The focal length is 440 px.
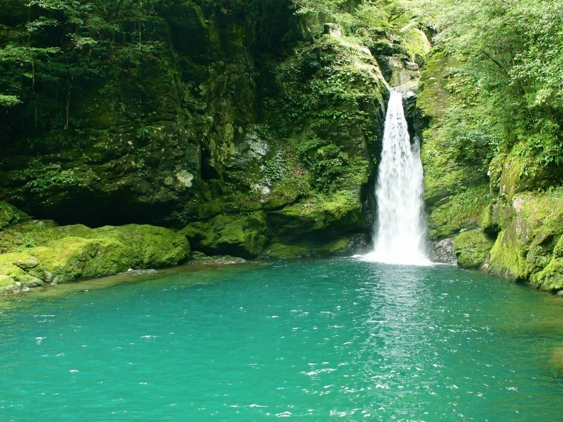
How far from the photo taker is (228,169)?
19.3 metres

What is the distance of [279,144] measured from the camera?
2073 cm

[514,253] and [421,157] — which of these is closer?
[514,253]

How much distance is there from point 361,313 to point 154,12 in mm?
15297

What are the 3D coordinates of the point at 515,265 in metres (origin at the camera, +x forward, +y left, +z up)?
(12.02, -6.60, -1.52)

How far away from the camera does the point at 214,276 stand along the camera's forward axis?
14.4 metres

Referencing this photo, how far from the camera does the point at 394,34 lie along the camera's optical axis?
86.9ft

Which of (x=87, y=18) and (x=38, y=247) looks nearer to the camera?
(x=38, y=247)

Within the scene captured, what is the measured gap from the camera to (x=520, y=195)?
1252 centimetres

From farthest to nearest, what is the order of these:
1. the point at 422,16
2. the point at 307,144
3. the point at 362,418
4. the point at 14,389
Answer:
the point at 422,16, the point at 307,144, the point at 14,389, the point at 362,418

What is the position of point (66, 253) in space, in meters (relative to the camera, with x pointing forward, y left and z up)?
(13.48, 6.40, -1.29)

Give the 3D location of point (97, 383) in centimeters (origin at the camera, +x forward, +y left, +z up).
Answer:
(605, 249, -234)

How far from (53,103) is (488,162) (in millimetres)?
16300

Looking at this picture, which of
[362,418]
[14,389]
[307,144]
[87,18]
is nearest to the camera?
[362,418]

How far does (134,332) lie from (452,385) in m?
5.66

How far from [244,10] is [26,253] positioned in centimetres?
1414

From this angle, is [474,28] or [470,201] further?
[470,201]

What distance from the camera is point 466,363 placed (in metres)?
6.42

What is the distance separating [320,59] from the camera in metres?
21.4

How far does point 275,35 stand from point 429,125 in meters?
8.83

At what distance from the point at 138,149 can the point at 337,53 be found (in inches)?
428

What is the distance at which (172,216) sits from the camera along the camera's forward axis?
57.3 feet

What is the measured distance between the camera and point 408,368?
20.8 ft
